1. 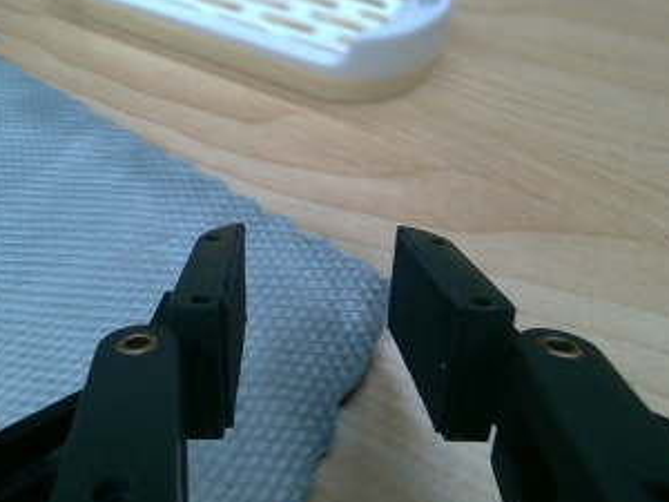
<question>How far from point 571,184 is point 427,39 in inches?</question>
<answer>That's roughly 2.5 inches.</answer>
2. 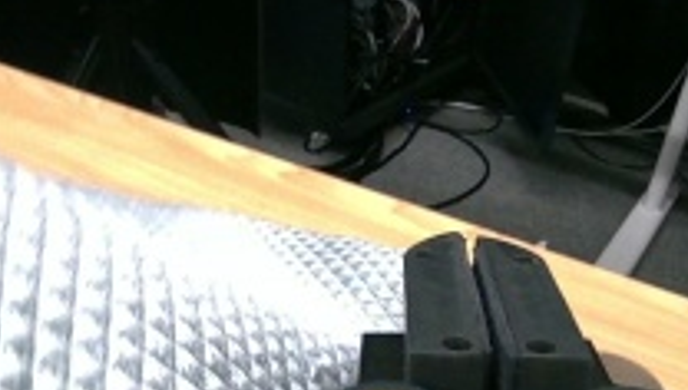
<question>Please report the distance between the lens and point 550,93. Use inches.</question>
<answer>Approximately 57.4 inches.</answer>
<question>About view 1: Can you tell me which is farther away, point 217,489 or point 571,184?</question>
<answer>Point 571,184, by depth.</answer>
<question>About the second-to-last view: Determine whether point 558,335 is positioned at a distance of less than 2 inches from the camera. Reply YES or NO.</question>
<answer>NO.</answer>
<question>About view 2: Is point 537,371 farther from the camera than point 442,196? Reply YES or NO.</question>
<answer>NO.</answer>
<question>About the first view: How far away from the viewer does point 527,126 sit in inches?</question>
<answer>It's about 6.6 inches away.</answer>
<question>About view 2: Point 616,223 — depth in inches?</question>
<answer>60.4 inches from the camera.</answer>
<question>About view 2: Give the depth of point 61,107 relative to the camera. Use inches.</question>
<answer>That's 20.0 inches.</answer>
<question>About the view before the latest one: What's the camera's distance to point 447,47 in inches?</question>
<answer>Close to 7.5 inches.</answer>
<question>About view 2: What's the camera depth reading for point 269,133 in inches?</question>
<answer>Close to 65.6 inches.</answer>
